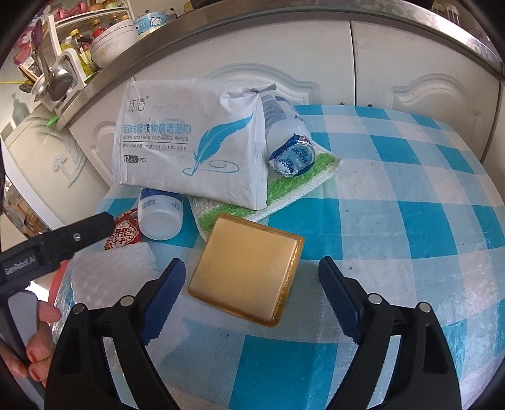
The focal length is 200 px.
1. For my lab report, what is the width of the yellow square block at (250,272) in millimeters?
59
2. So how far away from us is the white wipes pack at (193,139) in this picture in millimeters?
123
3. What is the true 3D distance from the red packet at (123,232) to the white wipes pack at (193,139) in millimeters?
114
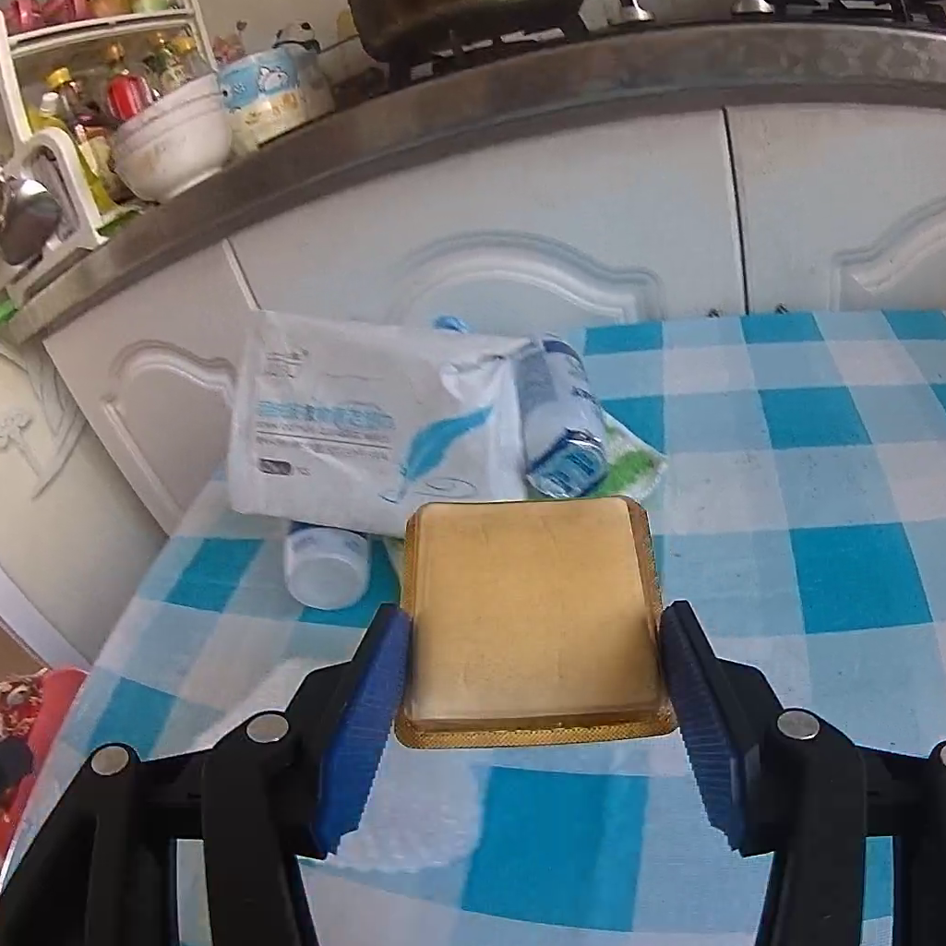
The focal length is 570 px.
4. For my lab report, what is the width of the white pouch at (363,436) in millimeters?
88
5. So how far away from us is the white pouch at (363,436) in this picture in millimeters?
231
